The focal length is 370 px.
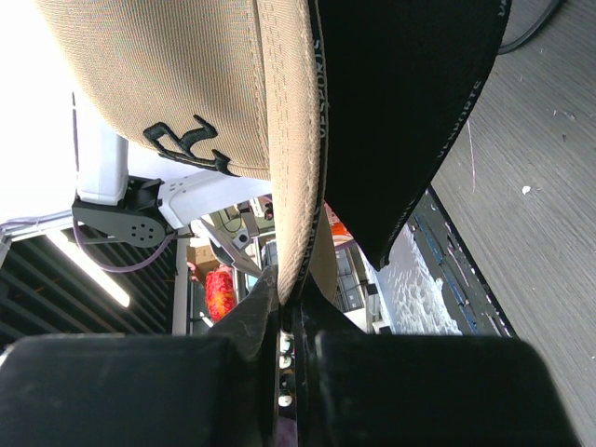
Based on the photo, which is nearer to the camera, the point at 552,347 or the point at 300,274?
the point at 300,274

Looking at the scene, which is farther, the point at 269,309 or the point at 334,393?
the point at 269,309

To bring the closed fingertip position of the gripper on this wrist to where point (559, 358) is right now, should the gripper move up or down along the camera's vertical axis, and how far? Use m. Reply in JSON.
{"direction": "down", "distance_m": 0.072}

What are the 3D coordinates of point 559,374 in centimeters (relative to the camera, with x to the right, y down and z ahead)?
(18.5, 10.2, 25.1)

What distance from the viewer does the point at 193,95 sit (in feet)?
0.465

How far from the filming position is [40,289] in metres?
2.510

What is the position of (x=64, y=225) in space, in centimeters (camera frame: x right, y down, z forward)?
(-59.1, -0.5, 93.9)

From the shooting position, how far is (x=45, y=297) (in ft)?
8.323

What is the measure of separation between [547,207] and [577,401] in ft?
0.429

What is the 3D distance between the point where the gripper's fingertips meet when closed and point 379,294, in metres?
0.786

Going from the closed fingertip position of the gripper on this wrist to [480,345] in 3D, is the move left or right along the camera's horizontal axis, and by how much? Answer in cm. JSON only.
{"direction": "right", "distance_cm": 1.9}

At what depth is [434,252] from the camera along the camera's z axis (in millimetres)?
439

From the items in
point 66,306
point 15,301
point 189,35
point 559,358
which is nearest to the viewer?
point 189,35

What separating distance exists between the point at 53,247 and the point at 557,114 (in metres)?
3.155

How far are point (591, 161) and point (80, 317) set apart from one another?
330.6cm

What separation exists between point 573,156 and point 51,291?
10.161ft

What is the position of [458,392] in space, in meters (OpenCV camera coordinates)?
(0.014, 0.014, 0.031)

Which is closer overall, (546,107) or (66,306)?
(546,107)

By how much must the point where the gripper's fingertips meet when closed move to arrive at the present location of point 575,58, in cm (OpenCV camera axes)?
(14.2, -10.2, 3.0)

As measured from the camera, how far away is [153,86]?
0.142 meters

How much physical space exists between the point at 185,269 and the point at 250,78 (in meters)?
4.195

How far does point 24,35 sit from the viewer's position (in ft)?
2.031

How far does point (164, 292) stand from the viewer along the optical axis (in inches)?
160.71

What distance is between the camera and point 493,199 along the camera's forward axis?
0.937 ft

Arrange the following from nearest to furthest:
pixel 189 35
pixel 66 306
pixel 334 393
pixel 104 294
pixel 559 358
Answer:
pixel 334 393, pixel 189 35, pixel 559 358, pixel 66 306, pixel 104 294

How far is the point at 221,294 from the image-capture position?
3.868 metres

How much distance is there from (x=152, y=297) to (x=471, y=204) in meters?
3.989
